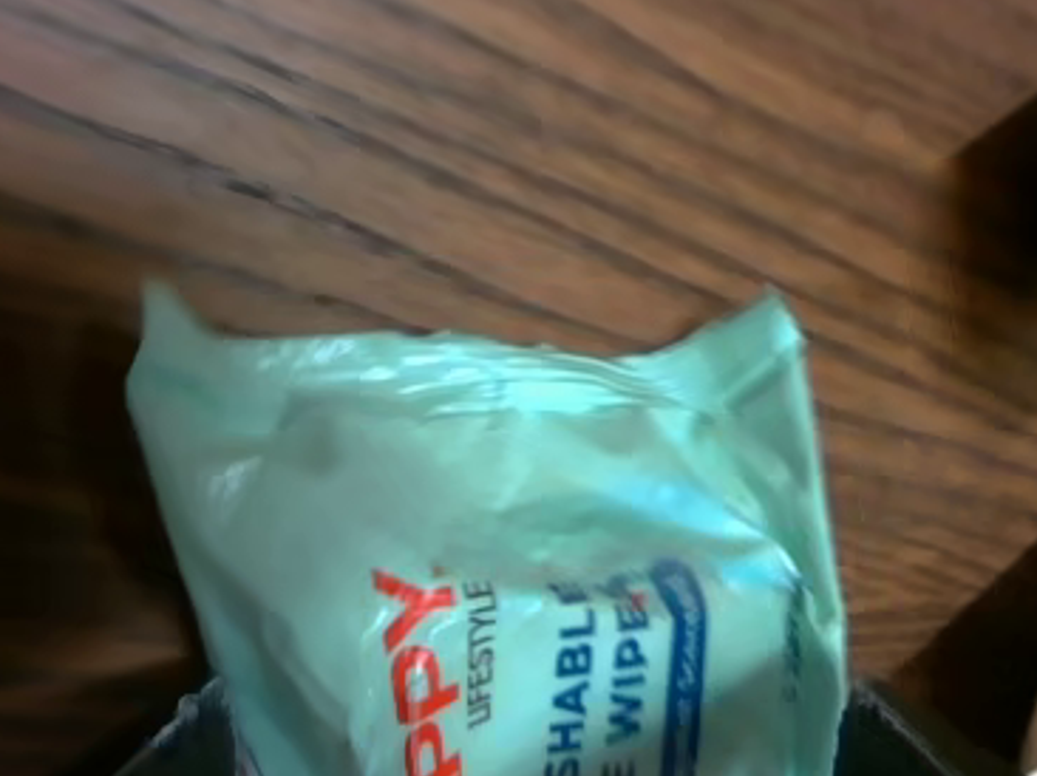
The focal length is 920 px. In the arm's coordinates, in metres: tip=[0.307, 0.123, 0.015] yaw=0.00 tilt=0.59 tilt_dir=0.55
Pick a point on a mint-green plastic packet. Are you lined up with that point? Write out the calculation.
Mint-green plastic packet: at (500, 533)
Where the gripper would land: (531, 729)
Offset right in the image: about 0.002 m
Offset up in the image: about 0.018 m
Image right, in the arm's axes = (cos(yaw), sin(yaw)) = (cos(0.00), sin(0.00)) = (1.000, 0.000)
Image up, in the arm's axes = (-sin(yaw), cos(yaw)) = (0.000, 1.000)
Move = offset right * image right + offset up * image up = 0.002 * (1.000, 0.000) + 0.018 * (0.000, 1.000) = (0.002, 0.018) m
Goal = tip + move = (0.307, 0.123) + (0.002, 0.018) = (0.309, 0.141) m
Distance to move = sqrt(0.002^2 + 0.018^2) = 0.018 m
Lined up (within 0.02 m)? 0.018 < 0.02, so yes
